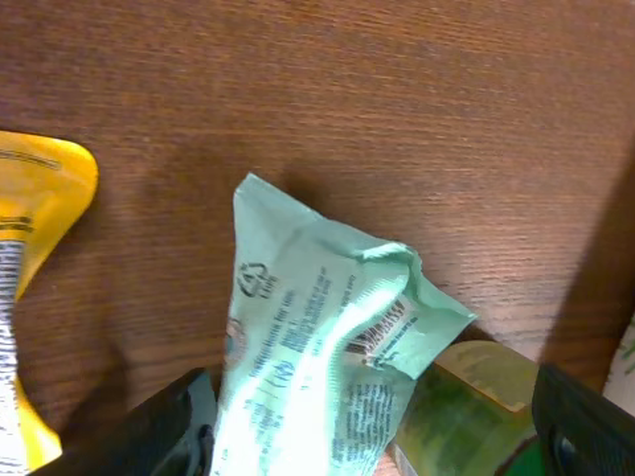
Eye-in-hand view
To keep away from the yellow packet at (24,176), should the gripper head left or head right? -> right
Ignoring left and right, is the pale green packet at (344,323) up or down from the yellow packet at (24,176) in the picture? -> down
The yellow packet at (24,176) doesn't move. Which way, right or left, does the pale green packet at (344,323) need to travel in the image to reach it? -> left
